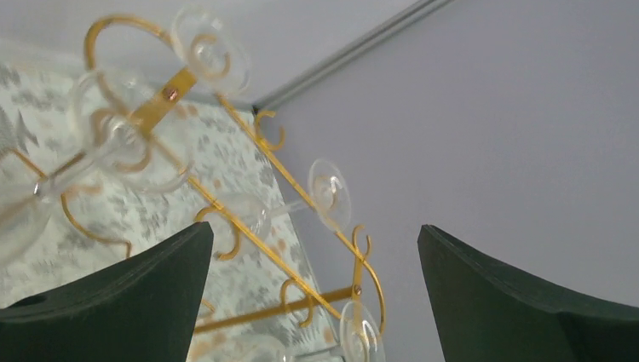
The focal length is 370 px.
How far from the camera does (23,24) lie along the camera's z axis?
18.59 inches

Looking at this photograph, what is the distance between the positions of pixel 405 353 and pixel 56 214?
0.768 meters

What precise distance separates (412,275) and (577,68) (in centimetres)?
53.5

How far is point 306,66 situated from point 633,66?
646 millimetres

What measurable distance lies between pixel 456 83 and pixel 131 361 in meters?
0.814

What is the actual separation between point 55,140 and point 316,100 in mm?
588

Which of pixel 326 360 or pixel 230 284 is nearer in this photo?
pixel 230 284

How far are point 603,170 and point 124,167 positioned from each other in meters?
0.786

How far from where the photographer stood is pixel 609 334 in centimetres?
5.1

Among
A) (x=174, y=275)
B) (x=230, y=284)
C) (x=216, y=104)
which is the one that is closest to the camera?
(x=174, y=275)

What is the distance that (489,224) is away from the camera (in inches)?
30.08

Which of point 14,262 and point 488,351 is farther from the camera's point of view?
point 14,262

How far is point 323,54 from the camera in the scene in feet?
2.873

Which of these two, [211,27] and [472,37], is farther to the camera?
[472,37]

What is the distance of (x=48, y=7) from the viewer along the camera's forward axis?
0.462 metres

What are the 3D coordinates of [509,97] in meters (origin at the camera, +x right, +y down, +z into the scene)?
(0.384, -0.169, 0.735)

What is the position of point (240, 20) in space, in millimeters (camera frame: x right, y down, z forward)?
(-135, -277, 628)

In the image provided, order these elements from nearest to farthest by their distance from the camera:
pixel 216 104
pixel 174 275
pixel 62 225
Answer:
pixel 174 275 < pixel 62 225 < pixel 216 104

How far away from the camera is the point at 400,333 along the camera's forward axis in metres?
0.870

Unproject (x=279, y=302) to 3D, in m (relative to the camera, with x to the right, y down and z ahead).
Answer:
(-0.081, 0.250, 0.751)

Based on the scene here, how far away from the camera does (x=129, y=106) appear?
7.79 inches

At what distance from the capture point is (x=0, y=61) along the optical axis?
0.475 m

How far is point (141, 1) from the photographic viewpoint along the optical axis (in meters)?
0.508
